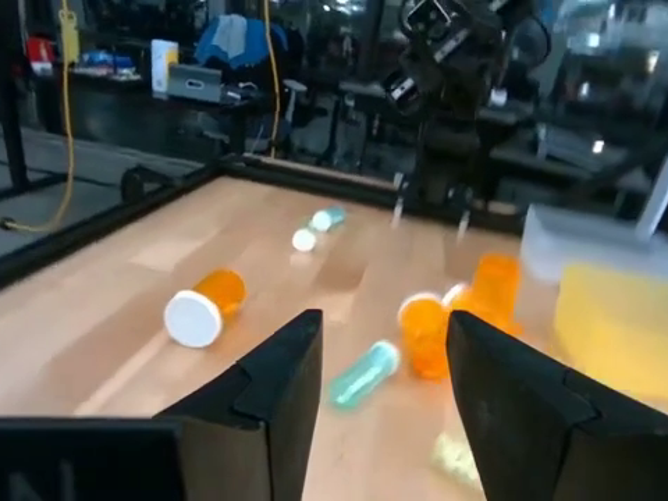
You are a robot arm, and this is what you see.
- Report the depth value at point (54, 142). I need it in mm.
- Point (54, 142) sits about 3423mm away.
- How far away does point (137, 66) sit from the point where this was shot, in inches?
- 81.4in, roughly.
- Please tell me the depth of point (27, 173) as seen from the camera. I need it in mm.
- It's 2825mm away.
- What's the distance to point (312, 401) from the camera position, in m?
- 0.090m.
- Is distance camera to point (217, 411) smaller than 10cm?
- yes
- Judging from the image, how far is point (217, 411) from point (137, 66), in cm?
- It comes to 235.3cm.
